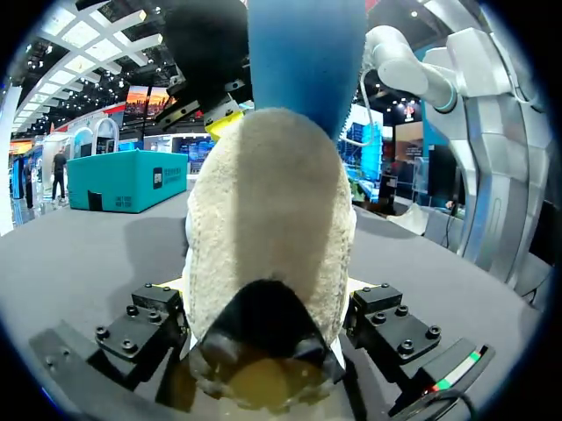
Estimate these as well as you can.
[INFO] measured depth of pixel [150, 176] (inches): 14.8
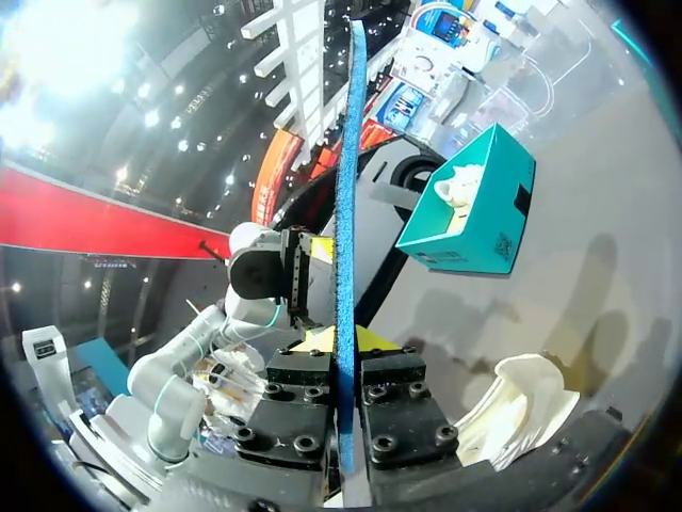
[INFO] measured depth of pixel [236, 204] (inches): 264.7
